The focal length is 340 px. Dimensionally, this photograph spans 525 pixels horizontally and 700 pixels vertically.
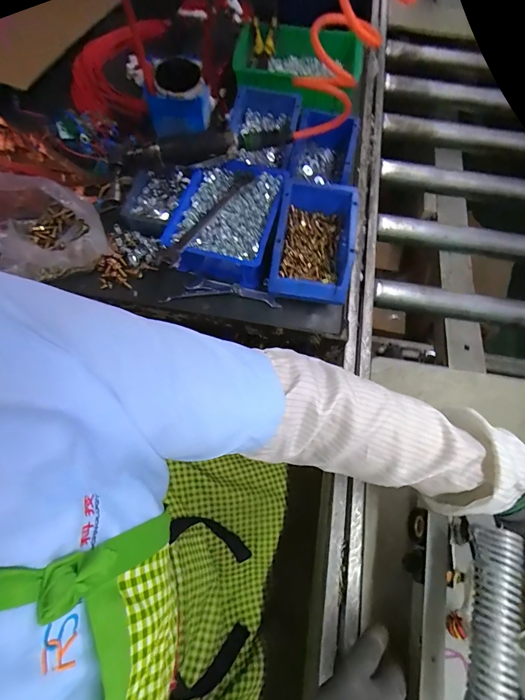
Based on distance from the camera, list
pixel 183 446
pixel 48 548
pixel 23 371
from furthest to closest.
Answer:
pixel 183 446 > pixel 48 548 > pixel 23 371

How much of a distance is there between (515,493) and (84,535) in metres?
0.314

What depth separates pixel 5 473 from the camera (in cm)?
14.1

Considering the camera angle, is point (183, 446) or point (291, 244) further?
point (291, 244)

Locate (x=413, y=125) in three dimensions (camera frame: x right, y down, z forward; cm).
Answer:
(31.8, -47.2, 71.5)

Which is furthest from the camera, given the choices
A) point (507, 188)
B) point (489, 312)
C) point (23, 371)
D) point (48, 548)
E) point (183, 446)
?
point (507, 188)

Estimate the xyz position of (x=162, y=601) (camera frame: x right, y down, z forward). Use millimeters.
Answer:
(-70, 176, 238)

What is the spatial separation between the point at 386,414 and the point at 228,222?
0.373 m

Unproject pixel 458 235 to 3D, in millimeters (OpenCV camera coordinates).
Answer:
(358, -209, 622)

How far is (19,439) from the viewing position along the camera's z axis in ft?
0.471

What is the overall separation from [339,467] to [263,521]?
0.906 ft

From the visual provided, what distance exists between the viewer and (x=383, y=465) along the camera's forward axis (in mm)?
295

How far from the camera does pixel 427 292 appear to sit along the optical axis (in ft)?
1.842

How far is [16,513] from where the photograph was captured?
14.7 cm

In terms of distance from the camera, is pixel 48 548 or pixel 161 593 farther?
pixel 161 593

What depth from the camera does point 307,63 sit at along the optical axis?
0.713 meters

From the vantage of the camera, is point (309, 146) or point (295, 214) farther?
point (309, 146)

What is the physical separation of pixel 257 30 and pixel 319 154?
0.949 feet

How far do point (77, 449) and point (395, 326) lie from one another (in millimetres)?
952

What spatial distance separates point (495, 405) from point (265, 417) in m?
0.402

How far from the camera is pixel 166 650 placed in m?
0.256

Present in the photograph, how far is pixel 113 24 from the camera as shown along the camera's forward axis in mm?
627

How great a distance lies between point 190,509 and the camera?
0.492 meters
